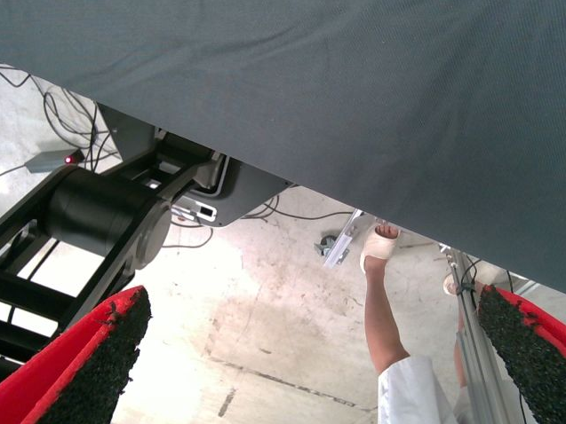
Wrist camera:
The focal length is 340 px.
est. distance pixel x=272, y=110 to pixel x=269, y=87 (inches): 0.6
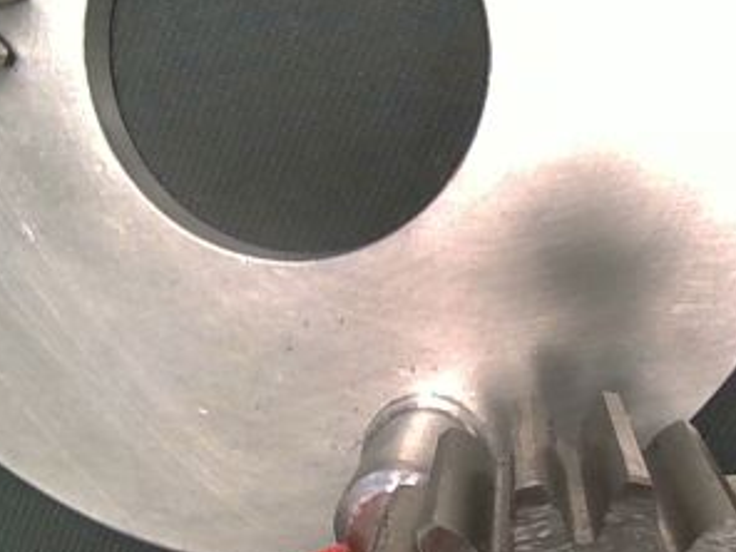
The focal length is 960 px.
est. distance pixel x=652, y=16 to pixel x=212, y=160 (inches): 2.3
